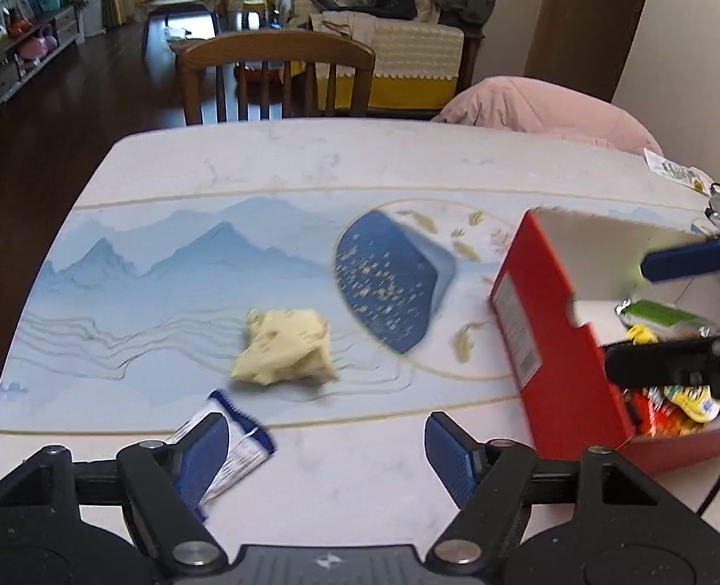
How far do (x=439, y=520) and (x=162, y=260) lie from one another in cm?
33.9

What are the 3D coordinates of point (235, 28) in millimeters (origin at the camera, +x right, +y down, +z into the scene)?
(-1090, -2436, 3477)

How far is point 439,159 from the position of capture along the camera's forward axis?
23.45 inches

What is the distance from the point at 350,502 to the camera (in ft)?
0.92

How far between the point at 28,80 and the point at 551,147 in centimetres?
373.8

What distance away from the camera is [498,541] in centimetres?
6.1

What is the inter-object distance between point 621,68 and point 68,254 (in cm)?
288.7

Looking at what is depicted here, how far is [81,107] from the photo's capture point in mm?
2192

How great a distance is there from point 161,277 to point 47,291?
0.405 feet

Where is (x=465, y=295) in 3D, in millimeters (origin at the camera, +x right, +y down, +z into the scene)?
(103, 2, 425)

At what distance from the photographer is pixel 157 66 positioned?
2.68 metres

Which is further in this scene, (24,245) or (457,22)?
(457,22)

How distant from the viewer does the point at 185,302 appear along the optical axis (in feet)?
1.24

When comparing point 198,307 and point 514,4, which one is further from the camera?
point 514,4

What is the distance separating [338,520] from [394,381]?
4.76 inches

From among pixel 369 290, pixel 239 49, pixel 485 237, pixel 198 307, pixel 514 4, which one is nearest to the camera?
pixel 198 307

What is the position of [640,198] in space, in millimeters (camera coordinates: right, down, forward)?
(476, -162, 636)

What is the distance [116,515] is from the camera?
0.24m

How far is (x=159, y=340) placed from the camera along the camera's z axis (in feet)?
1.14

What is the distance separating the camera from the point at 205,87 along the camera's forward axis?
2.46 meters

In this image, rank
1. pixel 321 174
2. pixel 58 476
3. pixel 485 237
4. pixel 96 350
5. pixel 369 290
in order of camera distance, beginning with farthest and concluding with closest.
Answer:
pixel 321 174
pixel 485 237
pixel 369 290
pixel 96 350
pixel 58 476

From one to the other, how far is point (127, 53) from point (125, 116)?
1.38 metres

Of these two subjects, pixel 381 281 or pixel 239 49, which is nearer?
pixel 381 281
